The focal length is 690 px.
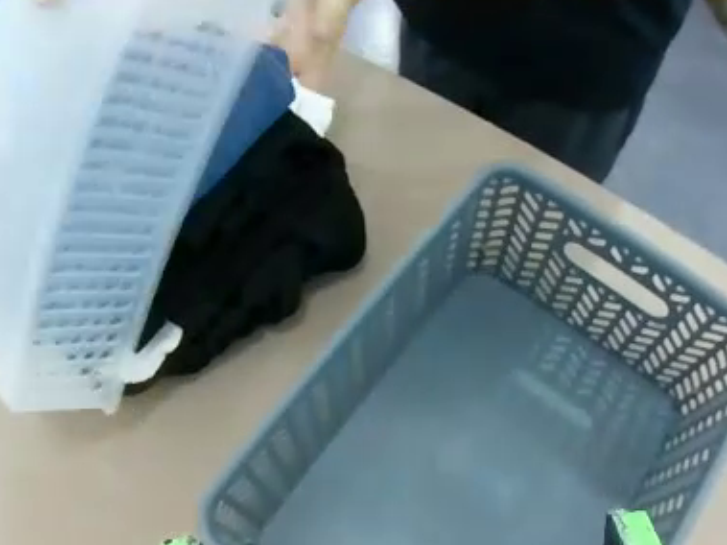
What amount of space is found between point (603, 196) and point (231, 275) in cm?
33.0

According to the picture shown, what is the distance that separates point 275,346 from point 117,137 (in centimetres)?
22.9

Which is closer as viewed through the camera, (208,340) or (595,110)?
(208,340)

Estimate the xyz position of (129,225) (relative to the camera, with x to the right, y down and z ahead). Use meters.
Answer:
(-0.129, -0.028, 0.371)

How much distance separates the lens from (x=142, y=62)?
0.316 meters

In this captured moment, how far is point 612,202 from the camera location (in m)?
0.589

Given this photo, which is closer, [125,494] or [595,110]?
[125,494]

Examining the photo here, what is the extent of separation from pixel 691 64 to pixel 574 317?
182.1cm

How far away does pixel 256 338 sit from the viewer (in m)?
0.521

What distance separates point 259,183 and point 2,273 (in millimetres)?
186

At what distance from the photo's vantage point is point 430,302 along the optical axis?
0.502 metres

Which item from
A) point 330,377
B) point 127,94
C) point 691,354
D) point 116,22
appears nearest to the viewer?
point 116,22

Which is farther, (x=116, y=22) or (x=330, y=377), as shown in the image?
(x=330, y=377)

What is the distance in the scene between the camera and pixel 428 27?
73.9 centimetres

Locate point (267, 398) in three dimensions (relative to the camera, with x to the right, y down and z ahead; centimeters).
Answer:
(-7.0, 8.9, 49.8)

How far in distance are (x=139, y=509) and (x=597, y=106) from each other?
23.43 inches

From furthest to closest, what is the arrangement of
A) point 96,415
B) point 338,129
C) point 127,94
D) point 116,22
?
point 338,129, point 96,415, point 127,94, point 116,22

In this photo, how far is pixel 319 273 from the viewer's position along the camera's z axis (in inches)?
21.12

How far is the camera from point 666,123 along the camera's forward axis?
1.818m

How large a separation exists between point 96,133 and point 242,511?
0.736ft

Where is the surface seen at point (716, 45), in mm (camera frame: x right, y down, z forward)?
(1132, -787, 2025)

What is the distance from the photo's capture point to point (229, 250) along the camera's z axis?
47.9cm

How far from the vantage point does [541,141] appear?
0.781 meters
